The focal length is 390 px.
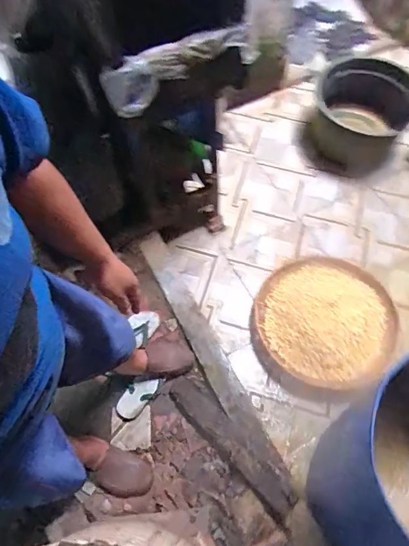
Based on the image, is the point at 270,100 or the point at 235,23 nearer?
the point at 235,23

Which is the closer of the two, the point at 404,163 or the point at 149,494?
the point at 149,494

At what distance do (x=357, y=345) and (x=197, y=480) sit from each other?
76.6 centimetres

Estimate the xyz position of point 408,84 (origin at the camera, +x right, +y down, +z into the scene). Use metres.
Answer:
(0.902, -0.830, 1.715)

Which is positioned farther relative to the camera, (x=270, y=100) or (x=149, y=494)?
(x=270, y=100)

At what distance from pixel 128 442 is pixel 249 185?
4.081ft

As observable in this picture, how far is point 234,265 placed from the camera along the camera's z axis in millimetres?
1686

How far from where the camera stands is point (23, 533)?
1138 mm

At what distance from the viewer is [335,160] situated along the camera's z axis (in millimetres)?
1922

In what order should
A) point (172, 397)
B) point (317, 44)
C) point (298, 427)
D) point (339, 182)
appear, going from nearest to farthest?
point (172, 397)
point (298, 427)
point (339, 182)
point (317, 44)

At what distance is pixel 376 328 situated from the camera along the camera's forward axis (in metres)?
1.534

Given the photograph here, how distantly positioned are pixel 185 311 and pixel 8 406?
106.5 centimetres

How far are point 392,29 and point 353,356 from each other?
1.975 metres

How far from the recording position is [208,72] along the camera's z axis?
1.016 m

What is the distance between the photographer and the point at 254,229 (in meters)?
1.780

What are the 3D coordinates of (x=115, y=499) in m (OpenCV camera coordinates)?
(-0.267, 0.683, 1.172)

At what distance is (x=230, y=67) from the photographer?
99.9 centimetres

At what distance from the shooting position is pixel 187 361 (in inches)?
54.17

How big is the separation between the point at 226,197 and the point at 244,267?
1.194 feet

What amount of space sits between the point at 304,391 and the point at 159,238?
2.650 ft

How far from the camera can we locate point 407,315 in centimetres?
165.8

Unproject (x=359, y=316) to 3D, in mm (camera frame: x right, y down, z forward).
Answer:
(594, 166, 1486)

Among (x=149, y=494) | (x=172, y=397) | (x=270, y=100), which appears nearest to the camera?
(x=149, y=494)
